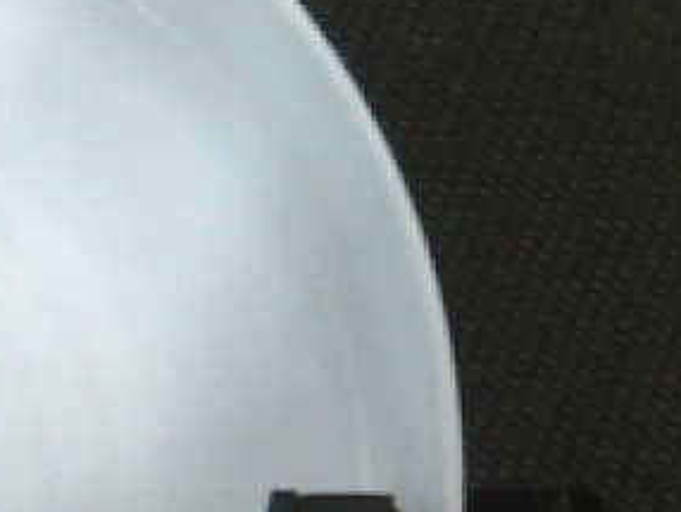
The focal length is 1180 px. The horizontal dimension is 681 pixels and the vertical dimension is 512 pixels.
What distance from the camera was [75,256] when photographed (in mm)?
141

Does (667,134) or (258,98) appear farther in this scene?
(667,134)

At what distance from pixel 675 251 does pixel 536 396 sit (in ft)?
0.088

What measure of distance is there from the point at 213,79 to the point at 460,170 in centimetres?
3.4

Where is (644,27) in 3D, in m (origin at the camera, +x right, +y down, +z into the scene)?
(0.040, -0.030, 0.154)

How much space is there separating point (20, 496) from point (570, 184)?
76 mm

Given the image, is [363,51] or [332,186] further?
[363,51]

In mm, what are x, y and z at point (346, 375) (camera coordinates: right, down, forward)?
(1, 13, 130)

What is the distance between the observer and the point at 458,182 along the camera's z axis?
5.81 inches

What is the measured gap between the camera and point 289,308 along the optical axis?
13.3cm

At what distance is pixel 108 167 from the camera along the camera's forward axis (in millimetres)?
140

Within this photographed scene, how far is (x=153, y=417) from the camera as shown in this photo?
138 millimetres

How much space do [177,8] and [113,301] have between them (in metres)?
0.035

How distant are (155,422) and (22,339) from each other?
18 millimetres

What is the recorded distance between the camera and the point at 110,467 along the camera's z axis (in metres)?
0.138

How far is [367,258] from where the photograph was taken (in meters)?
0.121

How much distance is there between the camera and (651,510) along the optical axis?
0.490 ft

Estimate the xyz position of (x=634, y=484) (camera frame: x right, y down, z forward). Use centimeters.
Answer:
(3.8, 2.9, 15.0)

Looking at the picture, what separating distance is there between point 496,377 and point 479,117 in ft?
0.109

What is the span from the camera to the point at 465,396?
14.1 cm
